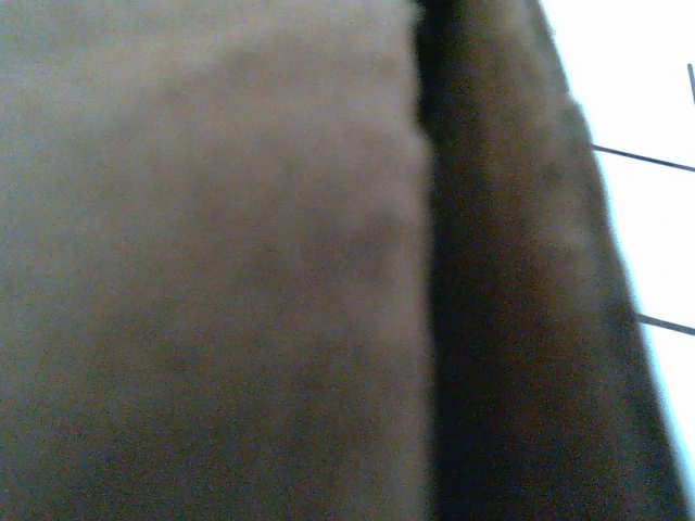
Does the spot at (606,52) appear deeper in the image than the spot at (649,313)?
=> yes
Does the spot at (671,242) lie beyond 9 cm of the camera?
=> yes
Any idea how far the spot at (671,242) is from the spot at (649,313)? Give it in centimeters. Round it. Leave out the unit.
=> 4
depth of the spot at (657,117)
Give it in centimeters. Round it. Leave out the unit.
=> 25
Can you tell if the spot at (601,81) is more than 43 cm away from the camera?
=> no
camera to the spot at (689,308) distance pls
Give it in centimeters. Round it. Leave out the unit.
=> 19
